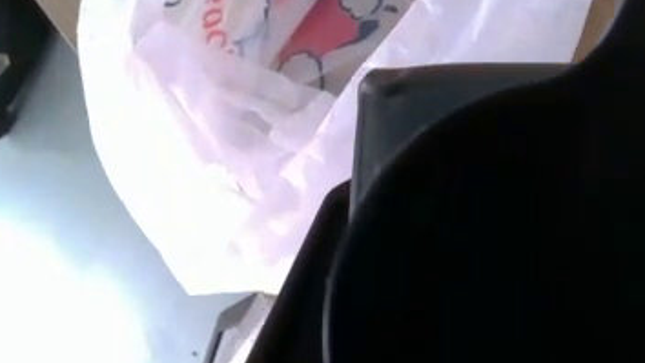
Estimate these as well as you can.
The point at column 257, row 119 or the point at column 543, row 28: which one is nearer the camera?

point at column 543, row 28

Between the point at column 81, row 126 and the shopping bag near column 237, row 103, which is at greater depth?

point at column 81, row 126

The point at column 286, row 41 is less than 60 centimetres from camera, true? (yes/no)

Yes

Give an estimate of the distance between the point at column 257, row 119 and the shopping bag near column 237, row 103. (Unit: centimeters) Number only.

1.2

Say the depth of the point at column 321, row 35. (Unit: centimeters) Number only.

30.2

